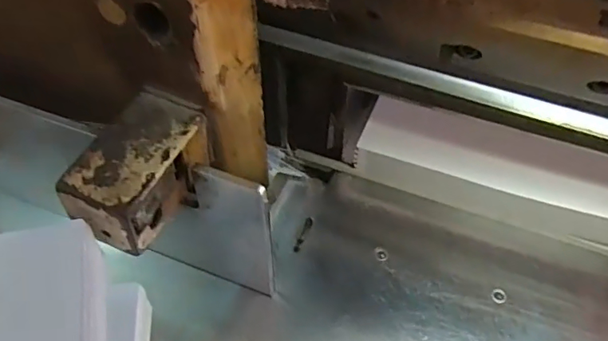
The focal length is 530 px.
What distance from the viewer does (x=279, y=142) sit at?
0.619 meters

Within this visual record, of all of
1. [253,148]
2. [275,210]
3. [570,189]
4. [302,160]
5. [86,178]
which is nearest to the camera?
[86,178]

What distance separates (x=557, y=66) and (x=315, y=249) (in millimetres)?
296

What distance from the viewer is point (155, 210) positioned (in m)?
0.385

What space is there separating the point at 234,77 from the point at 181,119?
5.2cm

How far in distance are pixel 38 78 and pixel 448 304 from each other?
0.432 metres

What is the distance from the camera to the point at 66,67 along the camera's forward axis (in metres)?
0.442

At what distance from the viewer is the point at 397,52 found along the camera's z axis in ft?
1.470

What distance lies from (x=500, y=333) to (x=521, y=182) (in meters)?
0.163

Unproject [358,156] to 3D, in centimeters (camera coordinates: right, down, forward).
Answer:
(6.1, -1.5, 58.4)

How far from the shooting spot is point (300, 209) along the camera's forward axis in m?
0.521

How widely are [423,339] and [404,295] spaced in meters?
0.044

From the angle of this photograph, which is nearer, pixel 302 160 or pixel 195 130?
pixel 195 130

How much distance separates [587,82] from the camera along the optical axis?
0.383 metres

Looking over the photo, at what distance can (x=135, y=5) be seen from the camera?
1.158 ft

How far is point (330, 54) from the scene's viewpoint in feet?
1.599

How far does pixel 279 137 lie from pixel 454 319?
27.2 cm

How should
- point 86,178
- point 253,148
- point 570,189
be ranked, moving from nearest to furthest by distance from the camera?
1. point 86,178
2. point 253,148
3. point 570,189

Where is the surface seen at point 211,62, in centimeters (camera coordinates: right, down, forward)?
(-6.6, -7.7, 37.3)

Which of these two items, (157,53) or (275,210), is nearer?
(157,53)

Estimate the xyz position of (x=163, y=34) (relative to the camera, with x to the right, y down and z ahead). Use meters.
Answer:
(-0.097, -0.093, 0.362)

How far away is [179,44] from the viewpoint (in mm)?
362

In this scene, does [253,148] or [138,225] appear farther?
[253,148]
